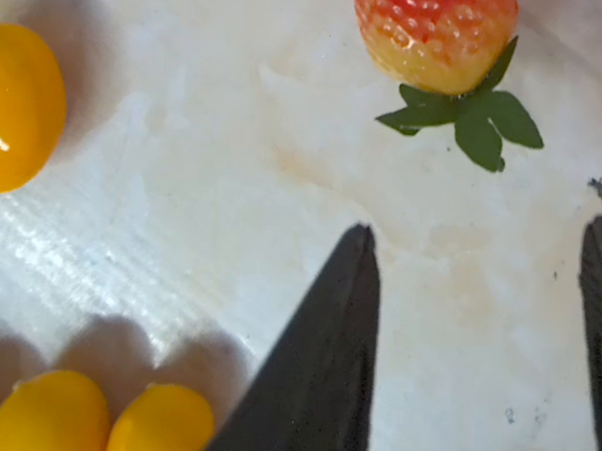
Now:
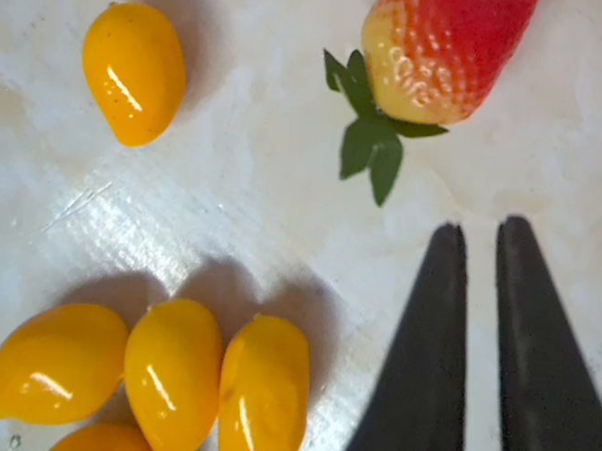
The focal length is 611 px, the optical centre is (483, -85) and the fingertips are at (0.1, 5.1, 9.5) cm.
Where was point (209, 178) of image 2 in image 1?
[97, 224]
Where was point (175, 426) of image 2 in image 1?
out of view
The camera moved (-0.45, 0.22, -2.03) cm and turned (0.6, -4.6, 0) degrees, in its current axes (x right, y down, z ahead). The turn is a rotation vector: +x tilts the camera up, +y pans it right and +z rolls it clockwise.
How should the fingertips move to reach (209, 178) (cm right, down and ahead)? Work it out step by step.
Match in image 1: (97, 224)
Lens distortion: small
With the camera's turn undone = (97, 224) rotated by (-0.6, 4.6, 0) degrees = (161, 218)
Shift in x = 161 - 209 = -48 px
Pixels from centre = 161 - 483 = -322 px
Depth = (focal length * move right - pixels from centre * move ahead) / shift = (611 * (-0.45) - (-322) * (-2.03)) / (-48) = (-274.95 - 653.66) / (-48) = -928.61 / (-48) = 19.3 cm
Right of the camera ~ -8.7 cm
Down from the camera ~ 7.8 cm
From the fingertips = (right, down, depth) - fingertips = (-8.7, 7.8, 19.3) - (0.1, 5.1, 9.5) = (-8.8, 2.7, 9.8) cm
Would the fingertips close on that exact spot? no
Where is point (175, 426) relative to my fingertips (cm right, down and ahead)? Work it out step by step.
Match in image 1: out of view, so can't triangulate
Depth by eye ~ 16.5 cm
Right of the camera ~ -8.3 cm
Down from the camera ~ 12.9 cm
From the fingertips = (right, down, depth) - fingertips = (-8.3, 12.9, 16.5) - (0.1, 5.1, 9.5) = (-8.4, 7.8, 7.0) cm
Would the fingertips close on that exact spot? no
